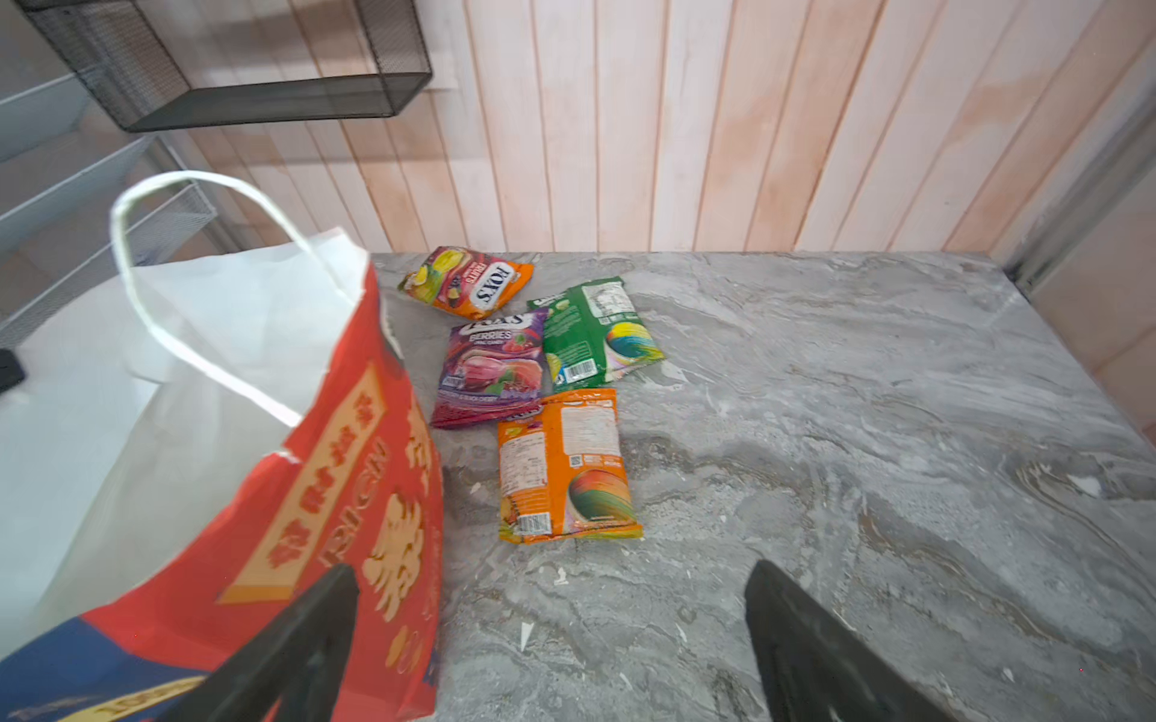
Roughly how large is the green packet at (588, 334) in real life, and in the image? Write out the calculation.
Real span ≈ 12.3 cm
Edges: (544, 349), (639, 318)
Apparent span = sqrt((639 - 544)^2 + (349 - 318)^2) = 100 px
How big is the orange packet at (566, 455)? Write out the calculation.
Real span ≈ 14.7 cm
Edges: (563, 393), (571, 536)
Apparent span = sqrt((571 - 563)^2 + (536 - 393)^2) = 143 px
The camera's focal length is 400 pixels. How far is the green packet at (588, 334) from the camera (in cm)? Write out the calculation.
Depth = focal length * real span / apparent span = 400 * 12.3 / 100 = 49.2 cm
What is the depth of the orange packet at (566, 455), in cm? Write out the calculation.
Depth = focal length * real span / apparent span = 400 * 14.7 / 143 = 41.1 cm
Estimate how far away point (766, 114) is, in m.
0.47
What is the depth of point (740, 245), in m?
0.59
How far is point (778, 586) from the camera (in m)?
0.08
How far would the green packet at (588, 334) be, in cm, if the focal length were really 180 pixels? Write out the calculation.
Depth = focal length * real span / apparent span = 180 * 12.3 / 100 = 22.1 cm
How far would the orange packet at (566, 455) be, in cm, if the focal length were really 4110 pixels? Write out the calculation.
Depth = focal length * real span / apparent span = 4110 * 14.7 / 143 = 422.5 cm
